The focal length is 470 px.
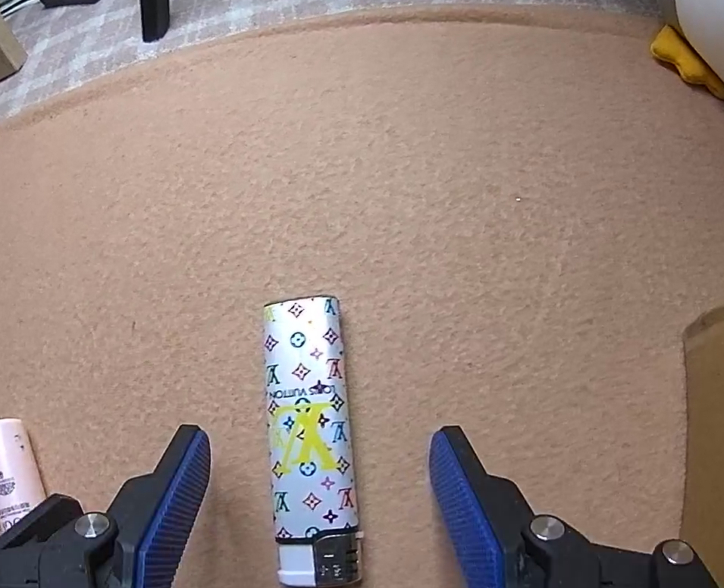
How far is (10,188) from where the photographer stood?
0.588 ft

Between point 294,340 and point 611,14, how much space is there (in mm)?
213

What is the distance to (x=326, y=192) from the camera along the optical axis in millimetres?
155

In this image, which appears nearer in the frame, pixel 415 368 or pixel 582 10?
pixel 415 368

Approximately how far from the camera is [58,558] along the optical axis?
57 mm

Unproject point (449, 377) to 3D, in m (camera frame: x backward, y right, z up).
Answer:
(-0.132, 0.025, -0.024)

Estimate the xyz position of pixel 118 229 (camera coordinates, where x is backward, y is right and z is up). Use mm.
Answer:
(-161, -92, 26)

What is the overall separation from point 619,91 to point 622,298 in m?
0.091

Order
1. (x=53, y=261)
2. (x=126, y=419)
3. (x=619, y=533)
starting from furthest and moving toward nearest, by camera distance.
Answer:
(x=53, y=261), (x=126, y=419), (x=619, y=533)

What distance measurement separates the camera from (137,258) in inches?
6.12

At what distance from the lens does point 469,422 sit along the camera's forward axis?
12.7 cm

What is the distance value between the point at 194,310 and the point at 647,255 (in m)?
0.153

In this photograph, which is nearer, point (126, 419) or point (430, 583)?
point (430, 583)

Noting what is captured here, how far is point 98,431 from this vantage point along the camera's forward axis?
13.6 centimetres

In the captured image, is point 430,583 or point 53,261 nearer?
point 430,583

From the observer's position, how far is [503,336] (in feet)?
0.439

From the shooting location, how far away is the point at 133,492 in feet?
0.263

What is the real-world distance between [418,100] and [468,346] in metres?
0.093

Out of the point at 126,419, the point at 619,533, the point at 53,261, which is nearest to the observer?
the point at 619,533

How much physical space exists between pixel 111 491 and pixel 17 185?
0.156m

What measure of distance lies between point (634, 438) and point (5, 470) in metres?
0.211

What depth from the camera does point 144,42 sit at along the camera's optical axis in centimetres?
19.9

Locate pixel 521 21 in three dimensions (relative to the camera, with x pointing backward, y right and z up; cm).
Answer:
(-17.5, 7.4, 12.1)
